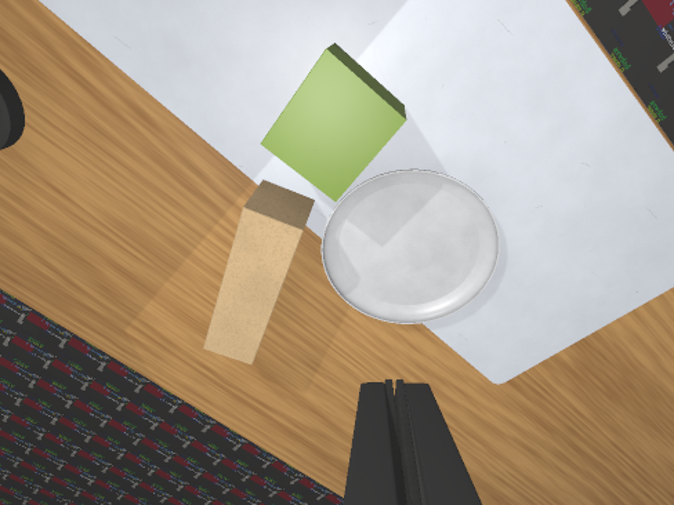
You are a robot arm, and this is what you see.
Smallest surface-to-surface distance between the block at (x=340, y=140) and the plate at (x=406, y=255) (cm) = 1.1
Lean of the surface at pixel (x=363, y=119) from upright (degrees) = 90
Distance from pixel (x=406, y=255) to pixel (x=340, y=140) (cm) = 15.1
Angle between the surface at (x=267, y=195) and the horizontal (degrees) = 90
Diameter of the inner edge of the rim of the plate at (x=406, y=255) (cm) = 16.7
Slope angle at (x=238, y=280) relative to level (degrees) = 0
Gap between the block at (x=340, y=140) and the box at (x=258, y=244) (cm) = 3.3
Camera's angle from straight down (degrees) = 30
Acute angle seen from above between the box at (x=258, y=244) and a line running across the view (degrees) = 69
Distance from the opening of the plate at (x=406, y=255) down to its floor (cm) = 1.2
